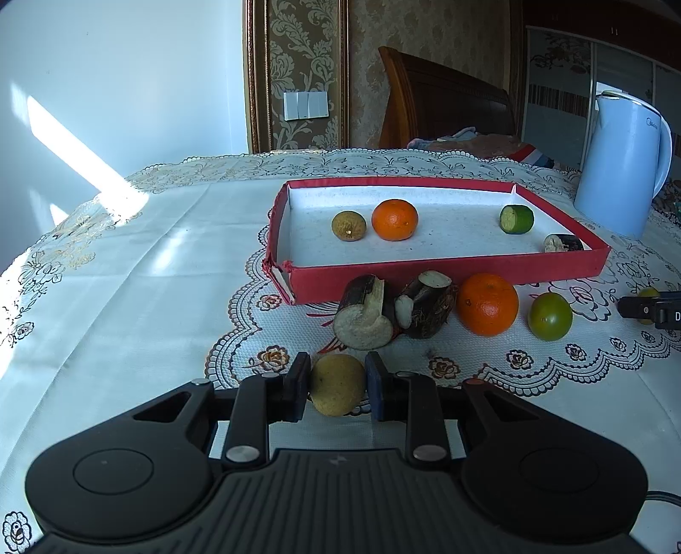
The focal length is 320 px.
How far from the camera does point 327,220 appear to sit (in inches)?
13.15

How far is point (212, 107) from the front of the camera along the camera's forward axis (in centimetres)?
73.6

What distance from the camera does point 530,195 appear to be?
35.5 centimetres

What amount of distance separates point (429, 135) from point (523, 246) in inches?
46.17

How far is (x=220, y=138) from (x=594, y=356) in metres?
0.94

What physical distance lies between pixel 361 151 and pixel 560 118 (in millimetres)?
3484

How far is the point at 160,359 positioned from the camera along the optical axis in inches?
6.71

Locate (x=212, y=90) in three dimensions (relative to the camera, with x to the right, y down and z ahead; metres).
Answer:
(-0.343, -0.528, 0.709)

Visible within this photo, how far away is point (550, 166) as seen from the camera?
66.14 inches

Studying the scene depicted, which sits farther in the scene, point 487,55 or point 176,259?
point 487,55

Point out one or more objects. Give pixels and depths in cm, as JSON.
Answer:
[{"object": "wooden headboard", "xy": [446, 98], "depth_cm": 134.0}, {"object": "small yellow-brown round fruit", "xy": [337, 385], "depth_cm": 13.1}, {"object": "green fruit", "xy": [550, 316], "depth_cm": 17.4}, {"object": "small brownish fruit", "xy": [349, 226], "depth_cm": 28.0}, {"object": "red tray", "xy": [446, 266], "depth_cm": 20.5}]

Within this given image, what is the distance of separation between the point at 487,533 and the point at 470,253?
10.77 inches

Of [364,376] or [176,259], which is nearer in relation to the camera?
[364,376]

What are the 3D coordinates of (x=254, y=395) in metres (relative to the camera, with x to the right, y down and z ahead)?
(-0.024, 0.033, 0.087)

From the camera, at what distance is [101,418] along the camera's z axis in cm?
13.0

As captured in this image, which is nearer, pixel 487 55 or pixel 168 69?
pixel 168 69

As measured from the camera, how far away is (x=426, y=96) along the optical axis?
120.6 centimetres

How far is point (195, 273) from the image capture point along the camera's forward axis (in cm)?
25.0
